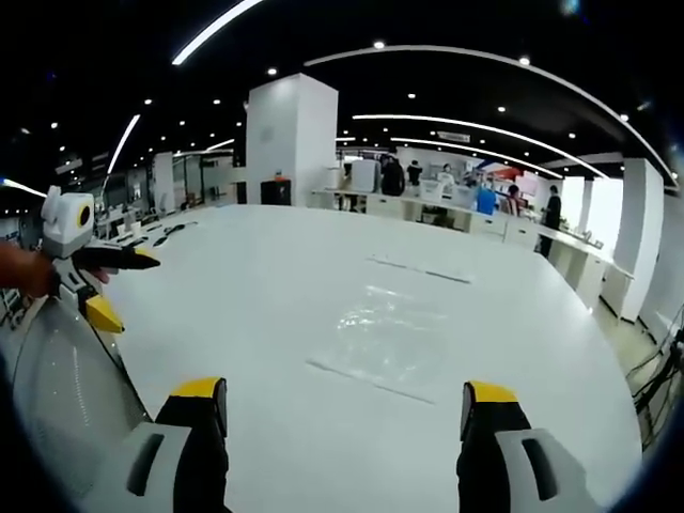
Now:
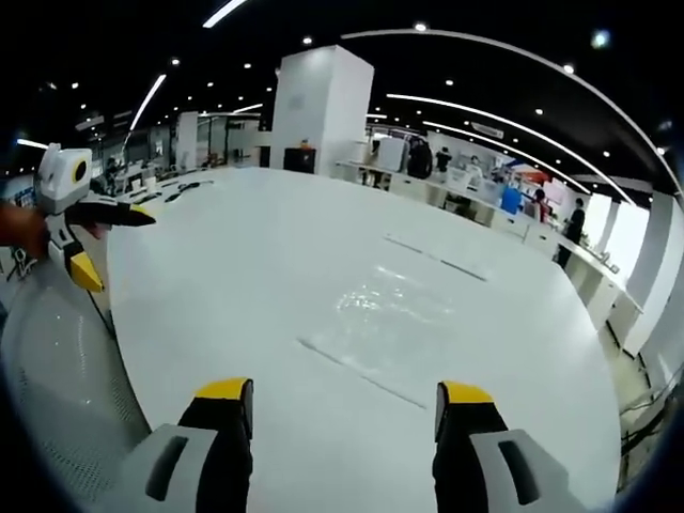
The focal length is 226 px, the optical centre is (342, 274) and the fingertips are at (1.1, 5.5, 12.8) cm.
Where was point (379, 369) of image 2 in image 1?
[384, 376]
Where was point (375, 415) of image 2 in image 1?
[390, 415]
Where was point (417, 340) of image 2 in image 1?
[415, 346]
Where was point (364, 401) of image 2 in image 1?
[378, 405]
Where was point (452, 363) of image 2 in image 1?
[455, 363]
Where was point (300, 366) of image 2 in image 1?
[312, 383]
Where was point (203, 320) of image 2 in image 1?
[213, 354]
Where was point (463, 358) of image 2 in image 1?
[461, 356]
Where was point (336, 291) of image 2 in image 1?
[332, 314]
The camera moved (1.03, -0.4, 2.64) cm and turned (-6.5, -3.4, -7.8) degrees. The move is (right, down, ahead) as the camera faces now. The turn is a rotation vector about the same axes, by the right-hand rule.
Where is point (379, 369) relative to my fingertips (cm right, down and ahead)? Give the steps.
Match in image 1: (384, 376)
Lens distortion: too large to triangulate
Depth: about 23.3 cm
Right of the camera: about 4.0 cm
Down from the camera: about 10.5 cm
Offset = (right, down, depth) - fingertips = (4.0, 10.5, 23.3) - (1.1, 5.5, 12.8) = (2.9, 5.0, 10.5) cm
If I closed now, would that point be between the fingertips? no
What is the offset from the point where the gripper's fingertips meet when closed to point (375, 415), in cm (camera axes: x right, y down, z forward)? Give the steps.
Match in image 1: (390, 415)
Lens distortion: too large to triangulate
Depth: about 18.4 cm
Right of the camera: about 3.1 cm
Down from the camera: about 13.4 cm
Offset = (right, down, depth) - fingertips = (3.1, 13.4, 18.4) - (1.1, 5.5, 12.8) = (2.0, 7.9, 5.6) cm
If I closed now, would that point be between the fingertips? no
